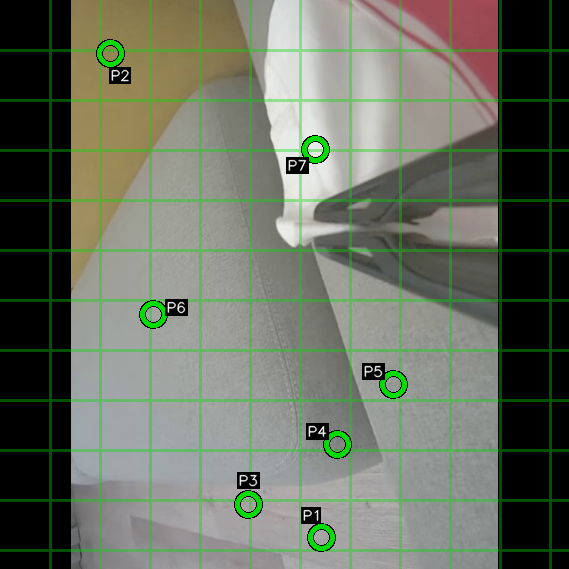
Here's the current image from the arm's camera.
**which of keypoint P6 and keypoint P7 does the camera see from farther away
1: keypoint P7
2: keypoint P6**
2: keypoint P6

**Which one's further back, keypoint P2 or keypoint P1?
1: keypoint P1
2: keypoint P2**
1: keypoint P1

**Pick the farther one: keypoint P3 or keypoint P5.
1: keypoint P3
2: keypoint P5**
1: keypoint P3

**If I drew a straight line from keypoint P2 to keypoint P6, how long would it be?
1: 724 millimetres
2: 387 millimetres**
2: 387 millimetres

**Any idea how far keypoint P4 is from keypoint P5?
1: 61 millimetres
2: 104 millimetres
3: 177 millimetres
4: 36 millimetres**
3: 177 millimetres

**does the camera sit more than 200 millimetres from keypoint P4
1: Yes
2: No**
1: Yes

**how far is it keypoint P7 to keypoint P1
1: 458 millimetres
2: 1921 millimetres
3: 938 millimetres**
3: 938 millimetres

